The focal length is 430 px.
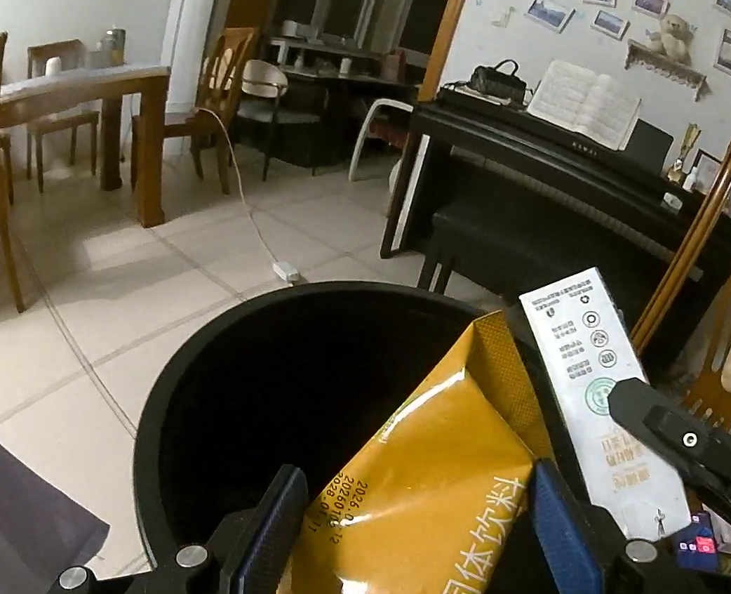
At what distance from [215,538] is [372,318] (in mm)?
222

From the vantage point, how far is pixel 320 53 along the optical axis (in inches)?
132.54

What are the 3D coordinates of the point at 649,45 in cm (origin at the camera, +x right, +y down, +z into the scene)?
(113.9, -114.7, 132.8)

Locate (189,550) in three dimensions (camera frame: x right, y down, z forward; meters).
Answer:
(-0.037, 0.048, 0.070)

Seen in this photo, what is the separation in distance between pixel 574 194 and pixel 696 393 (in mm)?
937

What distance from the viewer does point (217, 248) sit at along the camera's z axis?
182.8 cm

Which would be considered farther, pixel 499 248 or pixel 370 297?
pixel 499 248

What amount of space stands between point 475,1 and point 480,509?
7.744 ft

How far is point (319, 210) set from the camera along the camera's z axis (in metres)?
2.364

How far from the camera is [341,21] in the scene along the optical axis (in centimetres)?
391.4

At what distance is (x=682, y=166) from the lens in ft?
4.122

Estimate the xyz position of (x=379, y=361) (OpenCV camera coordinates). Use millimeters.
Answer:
(10, 45, 302)

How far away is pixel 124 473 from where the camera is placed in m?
0.858

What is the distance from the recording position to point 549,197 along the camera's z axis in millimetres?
1685

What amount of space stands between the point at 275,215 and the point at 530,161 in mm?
1312

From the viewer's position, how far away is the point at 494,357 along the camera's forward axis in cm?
12.3

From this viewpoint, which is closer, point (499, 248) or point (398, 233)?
point (499, 248)

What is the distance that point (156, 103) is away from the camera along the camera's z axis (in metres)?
1.625

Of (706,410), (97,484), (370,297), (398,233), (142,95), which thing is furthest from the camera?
(398,233)

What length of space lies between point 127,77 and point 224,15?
1887 mm

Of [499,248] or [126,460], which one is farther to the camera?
[499,248]

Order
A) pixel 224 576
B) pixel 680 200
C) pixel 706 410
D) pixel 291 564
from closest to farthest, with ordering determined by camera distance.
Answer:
pixel 224 576 → pixel 291 564 → pixel 706 410 → pixel 680 200

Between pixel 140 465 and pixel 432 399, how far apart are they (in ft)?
0.372
